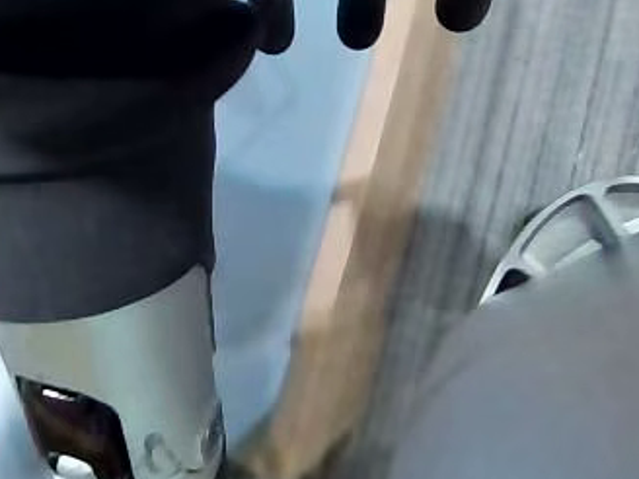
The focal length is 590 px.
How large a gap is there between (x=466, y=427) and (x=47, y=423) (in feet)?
0.22

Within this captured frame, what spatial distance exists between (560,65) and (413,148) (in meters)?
0.16

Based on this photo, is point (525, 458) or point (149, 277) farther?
point (525, 458)

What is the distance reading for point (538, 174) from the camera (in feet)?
1.90

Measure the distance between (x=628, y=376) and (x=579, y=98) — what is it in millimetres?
533

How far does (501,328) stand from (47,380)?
3.45 inches

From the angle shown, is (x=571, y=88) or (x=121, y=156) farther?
(x=571, y=88)

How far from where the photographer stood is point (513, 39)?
58.7 cm

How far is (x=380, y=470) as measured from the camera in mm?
624

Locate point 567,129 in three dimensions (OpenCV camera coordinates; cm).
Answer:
(23.4, -10.6, 57.3)

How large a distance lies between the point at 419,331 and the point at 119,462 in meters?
0.56

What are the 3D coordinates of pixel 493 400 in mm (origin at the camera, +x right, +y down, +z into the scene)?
(29, 27, 106)

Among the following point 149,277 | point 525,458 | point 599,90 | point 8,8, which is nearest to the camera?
point 8,8

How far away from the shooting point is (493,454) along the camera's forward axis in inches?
3.83

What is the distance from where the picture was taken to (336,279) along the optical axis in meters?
0.49

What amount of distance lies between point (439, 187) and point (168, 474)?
0.55 meters

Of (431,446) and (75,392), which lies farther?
(431,446)

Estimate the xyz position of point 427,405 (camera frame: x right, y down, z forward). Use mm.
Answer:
(20, 31, 116)

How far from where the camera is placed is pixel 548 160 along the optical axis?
57.8cm

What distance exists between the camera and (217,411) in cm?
8.6

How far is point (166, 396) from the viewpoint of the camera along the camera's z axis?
7.3 cm

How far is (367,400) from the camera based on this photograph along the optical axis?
24.68 inches

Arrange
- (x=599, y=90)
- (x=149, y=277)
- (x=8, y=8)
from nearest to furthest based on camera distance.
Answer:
1. (x=8, y=8)
2. (x=149, y=277)
3. (x=599, y=90)
